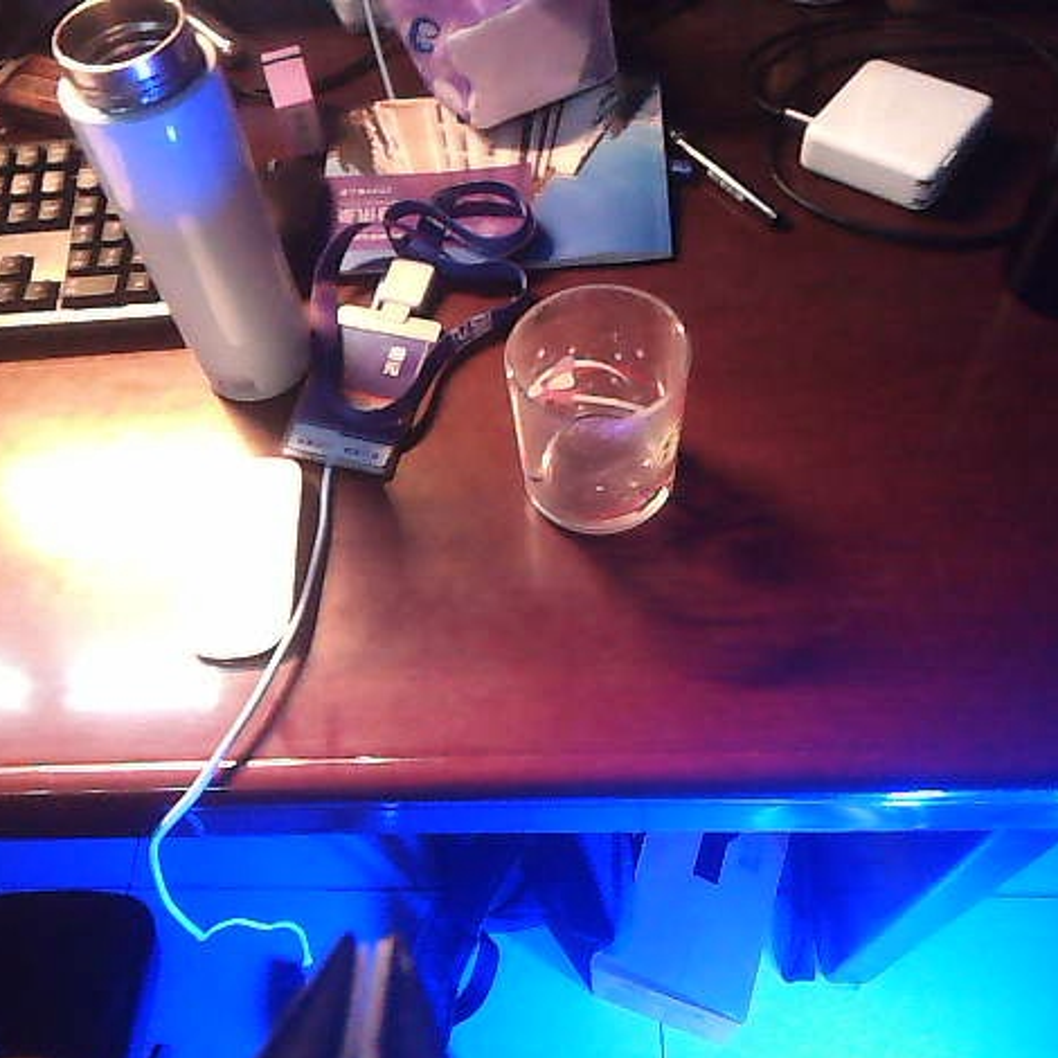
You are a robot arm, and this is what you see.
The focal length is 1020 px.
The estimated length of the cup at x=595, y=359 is 11 cm.
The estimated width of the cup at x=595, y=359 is 7 cm.
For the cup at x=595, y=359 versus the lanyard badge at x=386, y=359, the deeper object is the lanyard badge.
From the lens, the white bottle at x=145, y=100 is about 42 cm away.
